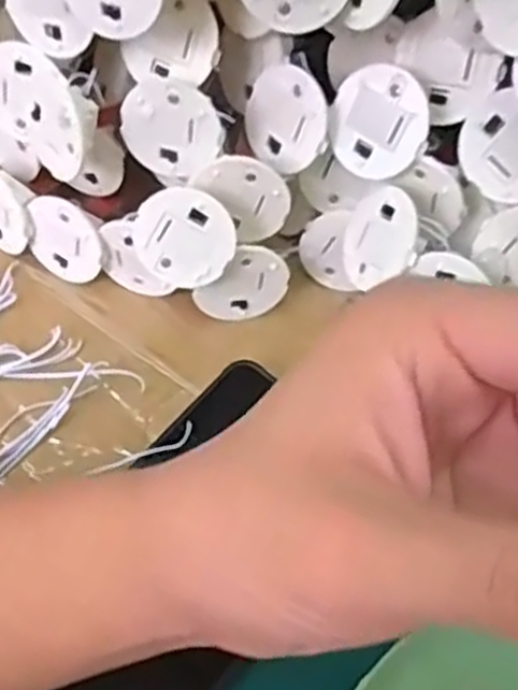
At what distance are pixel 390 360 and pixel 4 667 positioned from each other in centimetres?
12.6

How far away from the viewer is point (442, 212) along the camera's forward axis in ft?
1.076

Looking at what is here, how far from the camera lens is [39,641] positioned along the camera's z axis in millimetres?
197

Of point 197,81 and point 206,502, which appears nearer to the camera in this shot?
point 206,502

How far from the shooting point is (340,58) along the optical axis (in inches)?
13.76

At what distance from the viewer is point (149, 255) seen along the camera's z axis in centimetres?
32.6

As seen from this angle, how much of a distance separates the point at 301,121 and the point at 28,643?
0.216 m

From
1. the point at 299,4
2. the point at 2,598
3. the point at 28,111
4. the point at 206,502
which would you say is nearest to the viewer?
the point at 206,502

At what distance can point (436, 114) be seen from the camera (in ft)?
1.051

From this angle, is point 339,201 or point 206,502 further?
point 339,201

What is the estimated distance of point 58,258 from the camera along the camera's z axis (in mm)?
357

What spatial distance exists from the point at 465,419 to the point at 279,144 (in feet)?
0.612

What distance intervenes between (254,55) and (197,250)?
0.264 ft

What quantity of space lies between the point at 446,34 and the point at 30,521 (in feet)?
0.722

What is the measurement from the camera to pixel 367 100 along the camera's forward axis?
0.320 m

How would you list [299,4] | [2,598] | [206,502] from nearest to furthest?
[206,502] < [2,598] < [299,4]

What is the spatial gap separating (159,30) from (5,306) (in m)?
0.124

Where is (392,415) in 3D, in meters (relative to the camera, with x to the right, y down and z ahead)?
(0.026, 0.014, 0.166)

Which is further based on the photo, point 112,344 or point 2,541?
point 112,344

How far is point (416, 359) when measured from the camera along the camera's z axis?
167 millimetres

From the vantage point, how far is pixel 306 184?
352mm

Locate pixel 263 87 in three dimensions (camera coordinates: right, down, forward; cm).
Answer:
(0.1, -9.9, 33.7)

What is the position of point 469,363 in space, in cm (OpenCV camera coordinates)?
(4.0, 0.4, 16.5)
